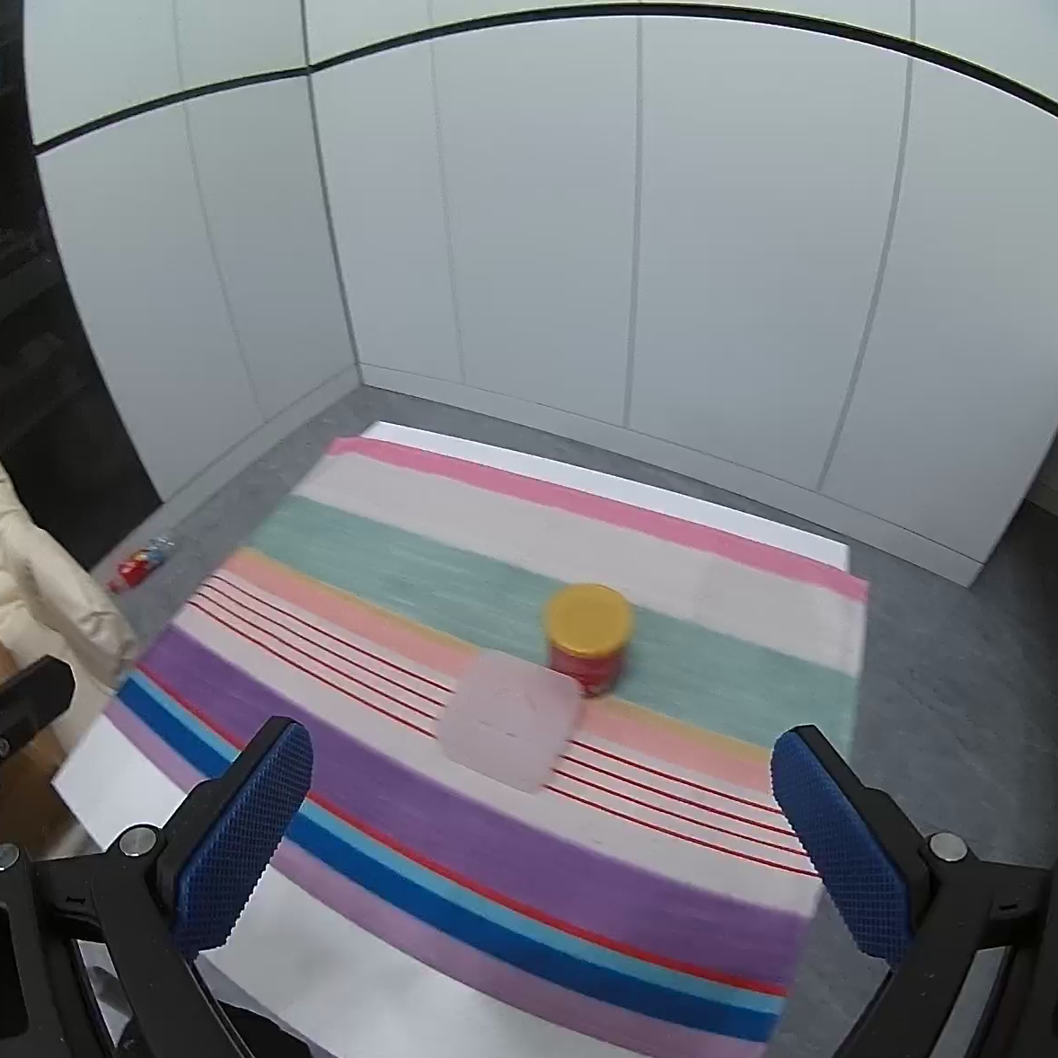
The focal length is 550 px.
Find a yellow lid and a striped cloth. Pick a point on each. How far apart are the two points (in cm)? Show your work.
Yellow lid: at (588, 618), depth ~ 35.3 cm
Striped cloth: at (638, 902), depth ~ 28.1 cm
Offset across the image ~ 16.8 cm
Depth offset = 35.3 - 28.1 = 7.2 cm
Total distance = sqrt(offset across the image**2 + depth offset**2) = sqrt(16.8**2 + 7.2**2) = 18.3 cm
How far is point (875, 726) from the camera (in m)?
0.811
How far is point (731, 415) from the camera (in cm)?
109.1
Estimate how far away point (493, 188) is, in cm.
98.3
